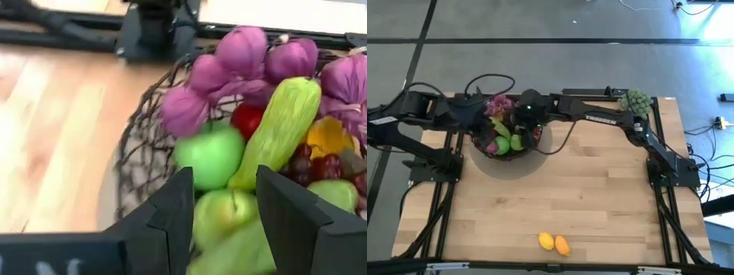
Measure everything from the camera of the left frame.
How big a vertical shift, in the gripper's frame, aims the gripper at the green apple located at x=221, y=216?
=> Down 8.5 cm.
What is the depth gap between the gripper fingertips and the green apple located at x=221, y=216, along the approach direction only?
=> 8.4 cm.
